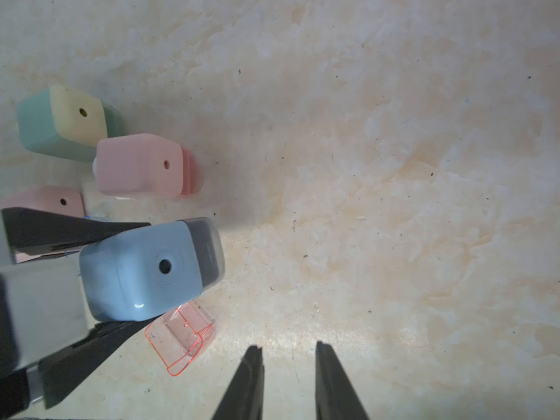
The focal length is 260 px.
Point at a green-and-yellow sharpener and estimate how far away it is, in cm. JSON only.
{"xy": [61, 123], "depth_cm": 26.2}
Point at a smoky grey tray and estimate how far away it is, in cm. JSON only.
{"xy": [209, 251], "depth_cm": 19.9}
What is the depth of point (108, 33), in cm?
34.7
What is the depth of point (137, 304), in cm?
15.2
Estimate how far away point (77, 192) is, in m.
0.338
